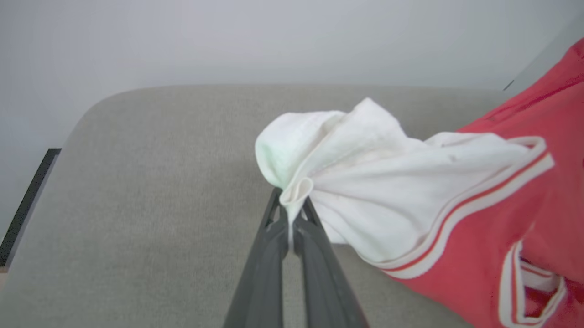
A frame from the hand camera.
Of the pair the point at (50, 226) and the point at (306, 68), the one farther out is the point at (306, 68).
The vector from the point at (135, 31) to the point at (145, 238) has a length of 40.2 cm.
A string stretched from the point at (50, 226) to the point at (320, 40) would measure 49.9 cm.
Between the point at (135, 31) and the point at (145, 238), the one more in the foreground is the point at (145, 238).
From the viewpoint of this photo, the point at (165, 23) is 40.8 cm away.
